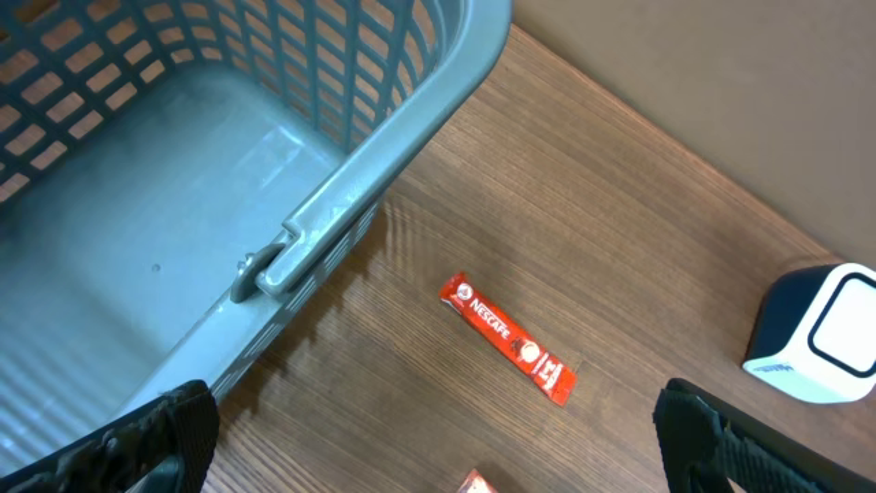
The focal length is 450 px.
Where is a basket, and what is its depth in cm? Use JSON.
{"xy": [216, 122], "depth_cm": 40.4}
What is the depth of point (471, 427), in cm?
40.1
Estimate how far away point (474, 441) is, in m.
0.398
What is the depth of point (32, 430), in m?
0.326
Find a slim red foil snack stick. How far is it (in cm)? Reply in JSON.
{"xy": [552, 375], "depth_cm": 41.7}
